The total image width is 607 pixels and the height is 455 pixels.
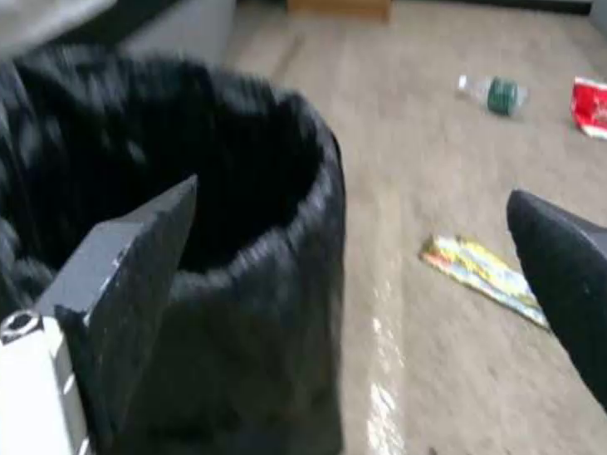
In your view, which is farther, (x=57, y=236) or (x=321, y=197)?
(x=57, y=236)

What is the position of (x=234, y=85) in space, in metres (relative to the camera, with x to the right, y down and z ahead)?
(-0.069, -0.108, 0.410)

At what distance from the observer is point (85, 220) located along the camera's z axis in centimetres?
39.4

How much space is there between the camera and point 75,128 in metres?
0.371

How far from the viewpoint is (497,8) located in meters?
1.664

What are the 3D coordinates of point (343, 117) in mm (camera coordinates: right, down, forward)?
(98, -202, 983)

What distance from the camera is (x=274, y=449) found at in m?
0.302

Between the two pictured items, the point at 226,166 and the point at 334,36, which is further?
the point at 334,36

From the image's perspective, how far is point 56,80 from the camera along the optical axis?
1.149ft

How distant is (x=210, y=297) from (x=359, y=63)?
1.106 m

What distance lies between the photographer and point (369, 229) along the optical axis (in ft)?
2.312

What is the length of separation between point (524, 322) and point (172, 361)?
0.513 m

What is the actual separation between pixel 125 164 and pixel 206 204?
93 millimetres

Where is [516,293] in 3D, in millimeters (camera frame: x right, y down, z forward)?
(320, 74, 599)

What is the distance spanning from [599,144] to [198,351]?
3.381 feet

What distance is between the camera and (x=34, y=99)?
0.339 meters

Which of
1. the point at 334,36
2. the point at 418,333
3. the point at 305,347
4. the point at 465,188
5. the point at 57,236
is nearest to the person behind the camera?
the point at 305,347

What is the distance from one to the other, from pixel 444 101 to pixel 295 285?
3.056ft

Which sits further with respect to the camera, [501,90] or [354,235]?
[501,90]

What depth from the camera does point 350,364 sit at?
1.731ft

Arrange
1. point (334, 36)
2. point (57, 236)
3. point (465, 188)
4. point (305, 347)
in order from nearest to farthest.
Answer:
point (305, 347)
point (57, 236)
point (465, 188)
point (334, 36)

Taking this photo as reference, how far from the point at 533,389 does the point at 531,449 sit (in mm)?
67

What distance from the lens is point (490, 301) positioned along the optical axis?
59.5 cm
